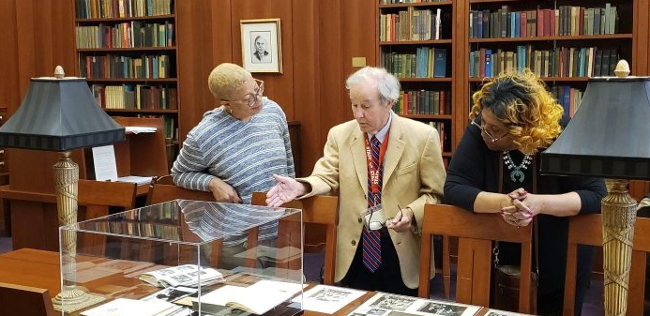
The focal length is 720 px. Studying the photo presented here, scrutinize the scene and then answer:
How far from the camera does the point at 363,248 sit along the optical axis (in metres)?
3.07

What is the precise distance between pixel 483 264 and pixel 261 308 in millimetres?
835

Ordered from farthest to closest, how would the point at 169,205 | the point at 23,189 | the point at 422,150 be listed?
the point at 23,189 > the point at 422,150 > the point at 169,205

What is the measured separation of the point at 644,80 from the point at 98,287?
5.31ft

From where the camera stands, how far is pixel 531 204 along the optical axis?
2395mm

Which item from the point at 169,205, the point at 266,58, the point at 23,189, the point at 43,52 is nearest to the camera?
the point at 169,205

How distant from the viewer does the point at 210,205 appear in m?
2.52

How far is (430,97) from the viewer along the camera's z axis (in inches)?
236

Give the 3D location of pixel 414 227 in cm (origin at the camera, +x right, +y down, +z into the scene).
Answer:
(36, 28, 291)

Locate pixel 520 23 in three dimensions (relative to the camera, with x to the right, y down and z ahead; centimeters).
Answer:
(153, -105, 555)

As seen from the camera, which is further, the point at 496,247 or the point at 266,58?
the point at 266,58

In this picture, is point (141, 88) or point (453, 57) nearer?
point (453, 57)

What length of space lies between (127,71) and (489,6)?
3.81 meters

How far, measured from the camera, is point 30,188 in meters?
5.17

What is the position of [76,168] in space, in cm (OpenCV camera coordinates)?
(-88, 4, 259)

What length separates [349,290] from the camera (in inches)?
104

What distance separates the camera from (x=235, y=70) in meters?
3.57

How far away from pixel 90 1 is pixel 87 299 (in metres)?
6.07

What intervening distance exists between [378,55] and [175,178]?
2903 mm

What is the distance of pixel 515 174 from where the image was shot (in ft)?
8.67

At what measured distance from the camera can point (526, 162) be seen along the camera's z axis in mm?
2622

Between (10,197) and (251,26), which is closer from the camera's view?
(10,197)

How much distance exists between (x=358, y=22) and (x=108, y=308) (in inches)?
173
